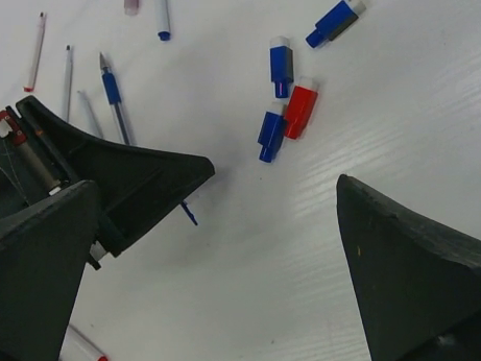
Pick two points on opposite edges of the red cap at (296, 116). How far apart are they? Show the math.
Actual size ≈ 3.4 cm
Endpoints: (289, 138), (307, 88)
Size in the image = sqrt((307 - 289)^2 + (138 - 88)^2) = 53 px
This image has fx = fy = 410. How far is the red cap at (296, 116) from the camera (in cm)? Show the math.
Distance from the camera = focal length * actual size / size in the image = 410 * 3.4 / 53 = 26.3 cm
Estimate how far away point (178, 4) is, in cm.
33.8
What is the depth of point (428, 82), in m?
0.231
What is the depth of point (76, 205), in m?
0.129
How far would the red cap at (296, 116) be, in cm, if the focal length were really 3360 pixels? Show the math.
Distance from the camera = focal length * actual size / size in the image = 3360 * 3.4 / 53 = 215.5 cm
